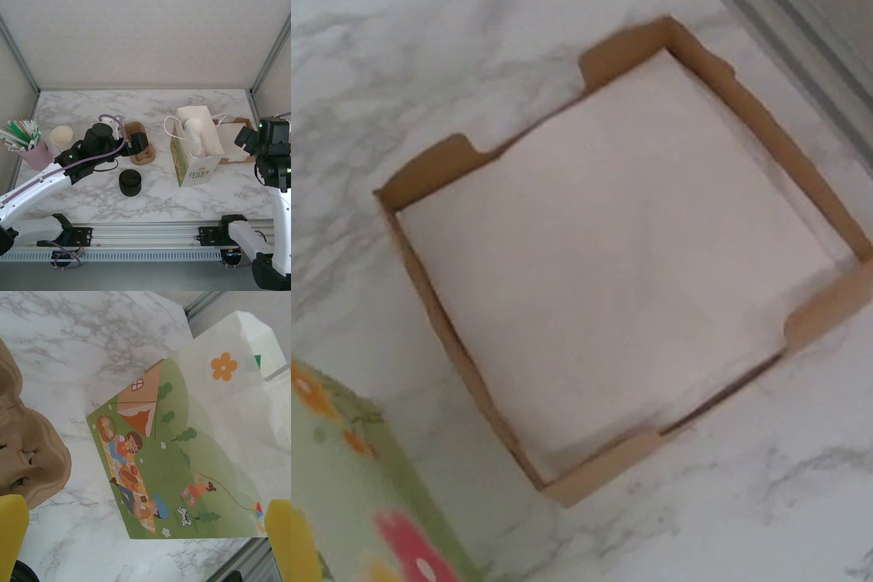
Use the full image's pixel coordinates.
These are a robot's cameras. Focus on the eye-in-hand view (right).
1. does the point at column 796, row 78 exceed 1000 mm in distance from the camera
[A] Yes [B] No
[B] No
2. The point at column 379, row 305 to the cardboard napkin tray at column 827, row 305, how far?
[A] 80 mm [B] 148 mm [C] 273 mm [D] 505 mm
[C] 273 mm
3. Along the viewing direction, how far away is the cardboard napkin tray at column 827, row 305?
[A] 206 mm [B] 112 mm [C] 690 mm [D] 377 mm
[D] 377 mm
